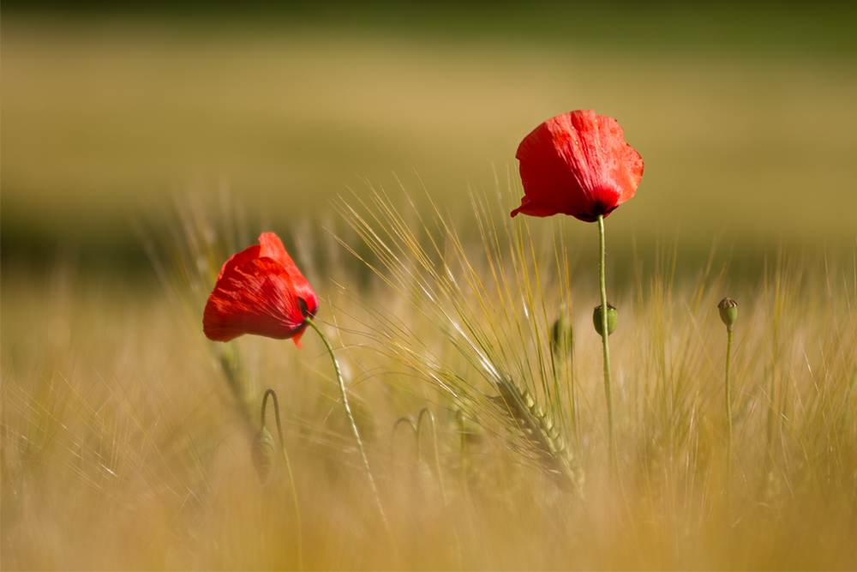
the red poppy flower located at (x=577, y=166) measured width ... 56mm.
